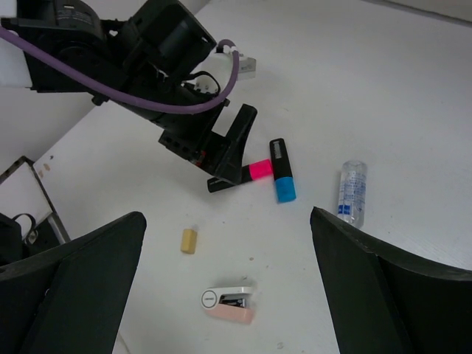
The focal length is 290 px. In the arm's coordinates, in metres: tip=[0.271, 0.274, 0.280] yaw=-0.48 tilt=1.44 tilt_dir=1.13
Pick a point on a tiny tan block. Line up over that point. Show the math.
Tiny tan block: at (189, 237)
Where the gripper would land: (299, 298)
Offset right in the image ≈ -0.144 m
Offset up in the image ≈ 0.088 m
Image right, in the arm's axes = (cos(yaw), sin(yaw)) = (cos(-0.48), sin(-0.48)) = (0.887, -0.462)
Image up, in the arm's axes = (-sin(yaw), cos(yaw)) = (0.462, 0.887)
Move = offset right × image right + offset up × image up = -0.144 × (0.887, -0.462) + 0.088 × (0.462, 0.887) = (-0.087, 0.145) m
Goal = tip + move = (0.271, 0.274) + (-0.087, 0.145) = (0.184, 0.419) m
Length of the move = √((-0.087)² + 0.145²) = 0.169 m
Lined up to begin with (within 0.02 m)? 0.169 ≥ 0.02, so no
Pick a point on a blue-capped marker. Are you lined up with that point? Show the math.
Blue-capped marker: at (279, 156)
Where the gripper would land: (299, 298)
Offset right in the image ≈ -0.003 m
Offset up in the image ≈ 0.197 m
Image right, in the arm's axes = (cos(yaw), sin(yaw)) = (cos(-0.48), sin(-0.48)) = (0.887, -0.462)
Image up, in the arm's axes = (-sin(yaw), cos(yaw)) = (0.462, 0.887)
Move = offset right × image right + offset up × image up = -0.003 × (0.887, -0.462) + 0.197 × (0.462, 0.887) = (0.088, 0.176) m
Goal = tip + move = (0.271, 0.274) + (0.088, 0.176) = (0.359, 0.450) m
Length of the move = √(0.088² + 0.176²) = 0.197 m
Lined up (within 0.02 m)? 0.197 ≥ 0.02, so no
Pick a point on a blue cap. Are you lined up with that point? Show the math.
Blue cap: at (284, 184)
Where the gripper would land: (299, 298)
Offset right in the image ≈ 0.000 m
Offset up in the image ≈ 0.148 m
Image right, in the arm's axes = (cos(yaw), sin(yaw)) = (cos(-0.48), sin(-0.48)) = (0.887, -0.462)
Image up, in the arm's axes = (-sin(yaw), cos(yaw)) = (0.462, 0.887)
Move = offset right × image right + offset up × image up = 0.000 × (0.887, -0.462) + 0.148 × (0.462, 0.887) = (0.068, 0.131) m
Goal = tip + move = (0.271, 0.274) + (0.068, 0.131) = (0.339, 0.405) m
Length of the move = √(0.068² + 0.131²) = 0.148 m
Lined up (within 0.02 m)? 0.148 ≥ 0.02, so no
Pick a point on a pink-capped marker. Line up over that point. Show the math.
Pink-capped marker: at (259, 169)
Where the gripper would land: (299, 298)
Offset right in the image ≈ -0.034 m
Offset up in the image ≈ 0.180 m
Image right, in the arm's axes = (cos(yaw), sin(yaw)) = (cos(-0.48), sin(-0.48)) = (0.887, -0.462)
Image up, in the arm's axes = (-sin(yaw), cos(yaw)) = (0.462, 0.887)
Move = offset right × image right + offset up × image up = -0.034 × (0.887, -0.462) + 0.180 × (0.462, 0.887) = (0.053, 0.175) m
Goal = tip + move = (0.271, 0.274) + (0.053, 0.175) = (0.324, 0.449) m
Length of the move = √(0.053² + 0.175²) = 0.183 m
Lined up to begin with (within 0.02 m)? 0.183 ≥ 0.02, so no
